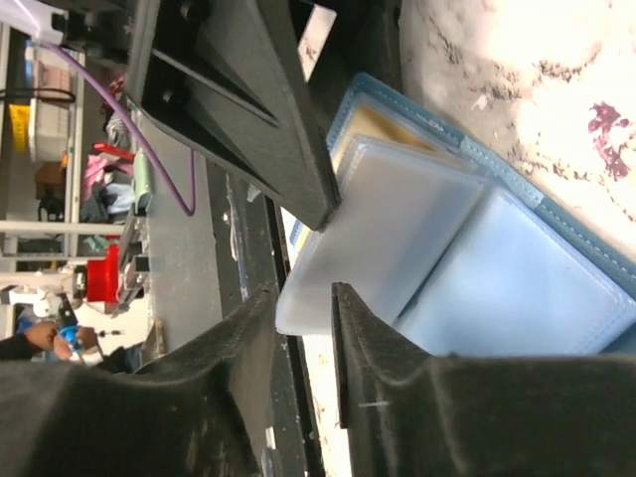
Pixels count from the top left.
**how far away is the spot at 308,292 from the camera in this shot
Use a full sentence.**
The camera sees the spot at 308,292 at a depth of 160 millimeters.

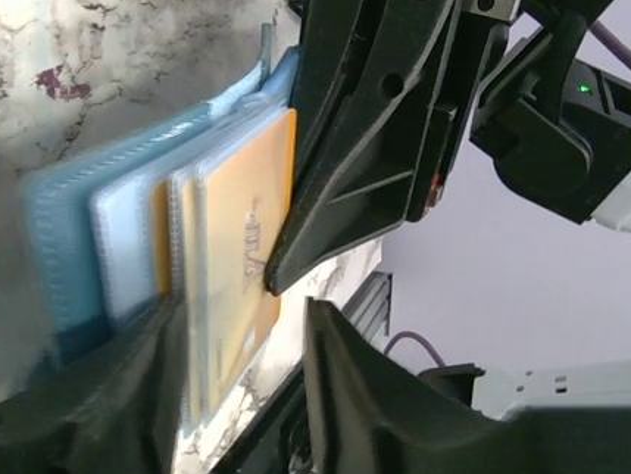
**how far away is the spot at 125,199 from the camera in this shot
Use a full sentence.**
The camera sees the spot at 125,199 at a depth of 117 millimeters.

